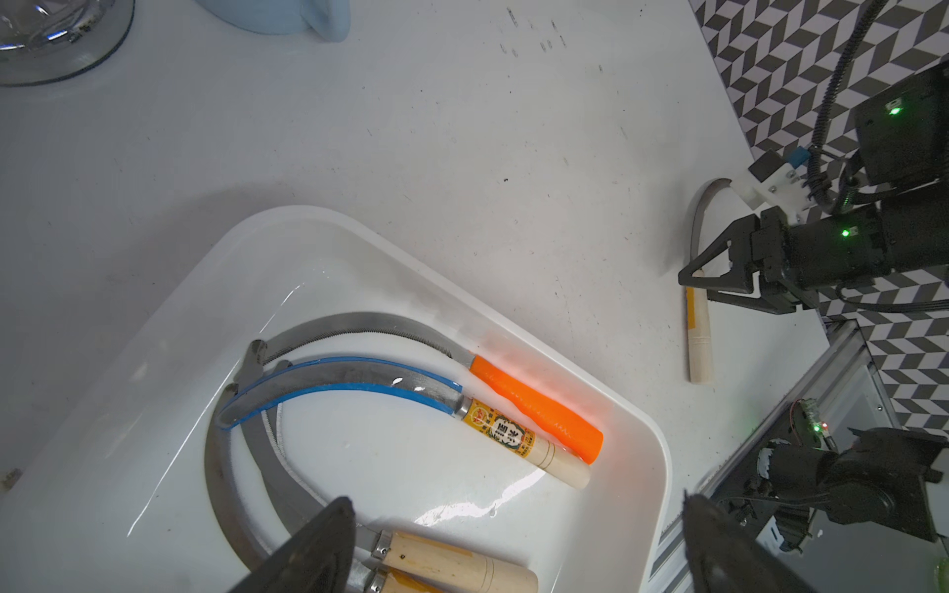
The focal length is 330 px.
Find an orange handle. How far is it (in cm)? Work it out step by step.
Location: (551, 414)
Edges: (474, 358), (599, 451)
Apparent span = √((599 - 474)² + (451 - 358)²) = 156 px
Real span ≈ 14.2 cm
Depth = focal length · real span / apparent span = 330 · 14.2 / 156 = 30.0 cm
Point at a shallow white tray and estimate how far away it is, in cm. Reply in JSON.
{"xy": [107, 517], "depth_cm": 19.8}
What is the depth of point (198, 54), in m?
0.245
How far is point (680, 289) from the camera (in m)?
0.412
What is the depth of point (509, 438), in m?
0.279
